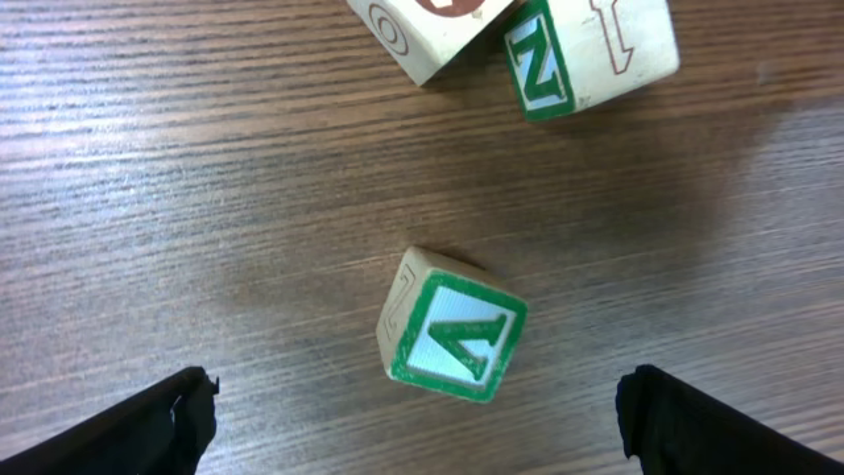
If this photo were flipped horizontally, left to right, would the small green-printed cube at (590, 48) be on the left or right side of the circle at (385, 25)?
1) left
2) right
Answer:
1)
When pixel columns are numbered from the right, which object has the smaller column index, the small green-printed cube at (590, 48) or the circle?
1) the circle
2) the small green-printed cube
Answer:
2)
